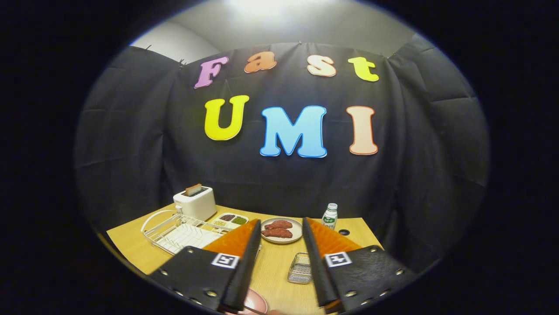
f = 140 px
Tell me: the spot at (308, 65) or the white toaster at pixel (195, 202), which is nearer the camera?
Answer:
The white toaster at pixel (195, 202)
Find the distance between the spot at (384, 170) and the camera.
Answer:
649 millimeters
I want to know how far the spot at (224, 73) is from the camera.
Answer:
734 millimeters
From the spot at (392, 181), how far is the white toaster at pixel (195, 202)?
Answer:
1035 millimeters
